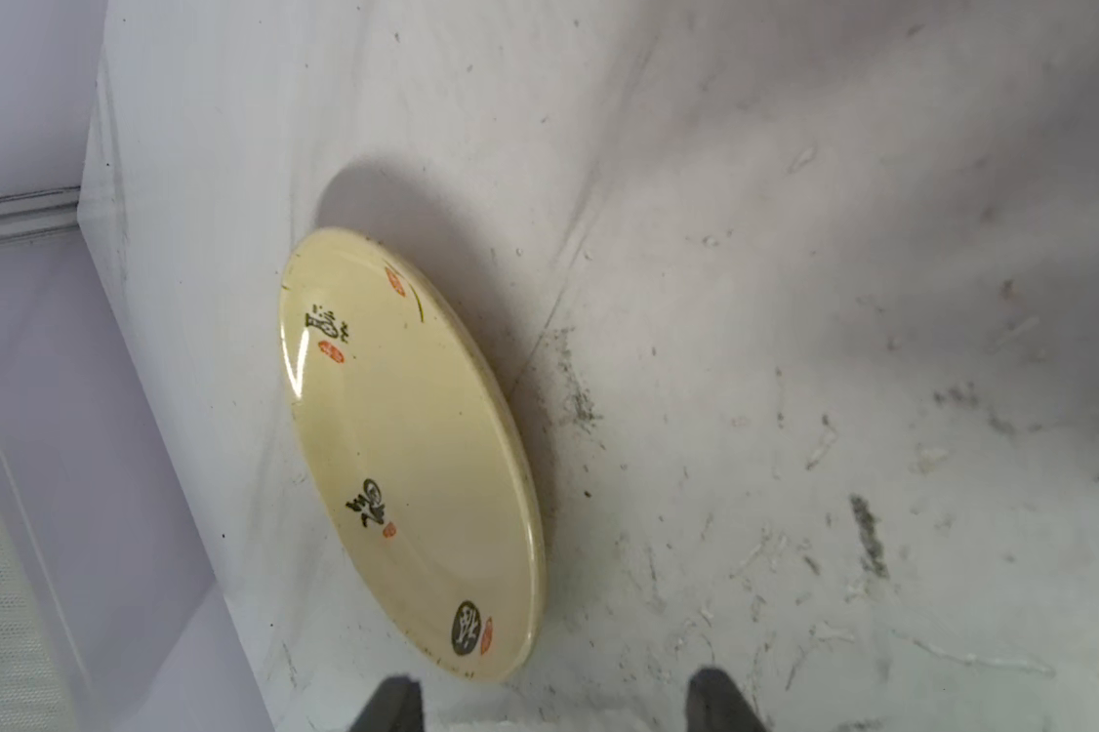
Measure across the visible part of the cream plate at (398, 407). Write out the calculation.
Physical size ≈ 14.8 cm
Opposite edges: (318, 230), (509, 674)
Apparent size = sqrt((509 - 318)^2 + (674 - 230)^2) = 483 px
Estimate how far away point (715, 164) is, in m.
0.12
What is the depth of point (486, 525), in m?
0.23
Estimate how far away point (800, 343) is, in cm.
12.2
